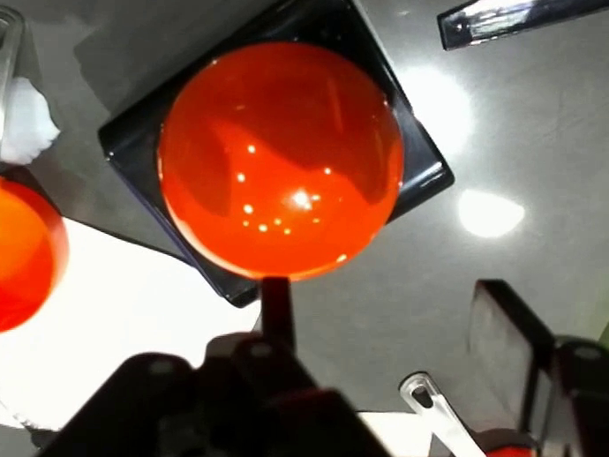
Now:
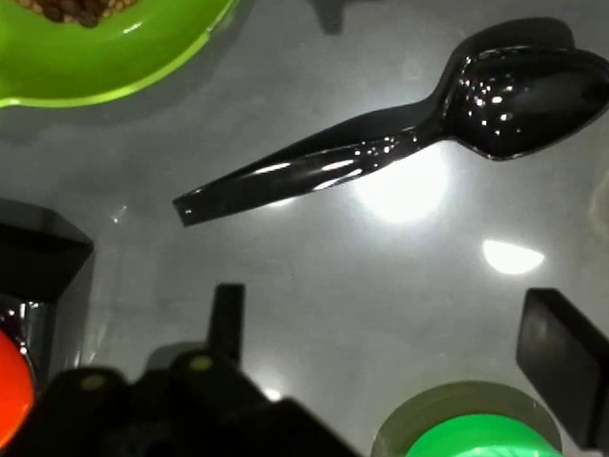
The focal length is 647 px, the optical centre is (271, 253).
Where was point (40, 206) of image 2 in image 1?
hidden
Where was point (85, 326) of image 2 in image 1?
hidden
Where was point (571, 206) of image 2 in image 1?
out of view
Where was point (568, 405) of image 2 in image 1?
on the gripper
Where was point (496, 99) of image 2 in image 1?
out of view
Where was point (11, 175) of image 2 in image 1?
out of view
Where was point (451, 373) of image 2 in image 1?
out of view
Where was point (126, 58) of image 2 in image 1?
out of view
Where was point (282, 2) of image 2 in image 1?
out of view
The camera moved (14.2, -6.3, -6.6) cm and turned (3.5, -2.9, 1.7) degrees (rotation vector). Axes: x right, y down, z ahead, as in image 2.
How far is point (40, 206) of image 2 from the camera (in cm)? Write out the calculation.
Match in image 1: hidden, so can't triangulate
Depth: about 36.8 cm
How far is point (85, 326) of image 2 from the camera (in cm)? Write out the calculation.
Match in image 1: hidden, so can't triangulate
Depth: about 39.6 cm
